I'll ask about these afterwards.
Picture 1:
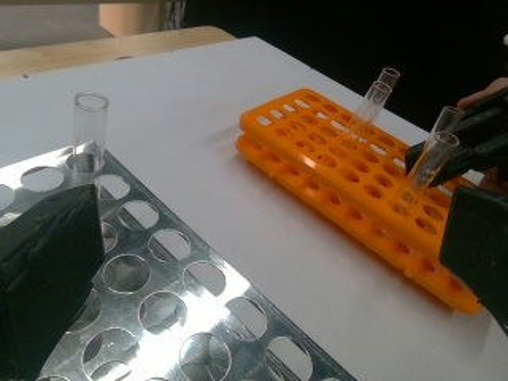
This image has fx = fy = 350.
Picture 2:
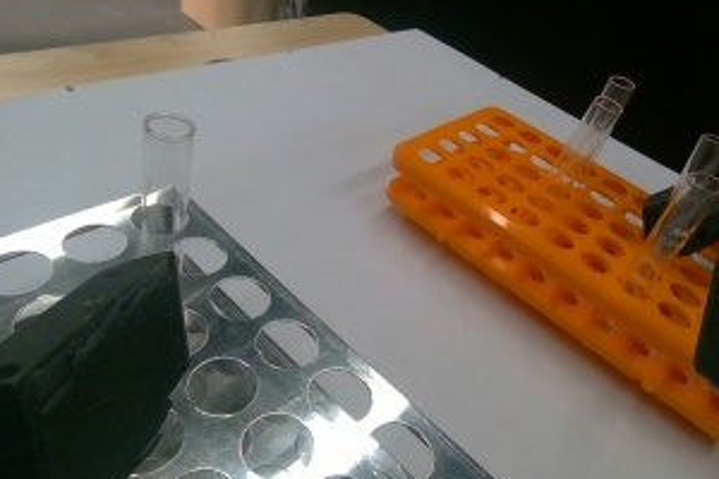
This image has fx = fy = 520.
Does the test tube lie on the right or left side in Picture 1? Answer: left
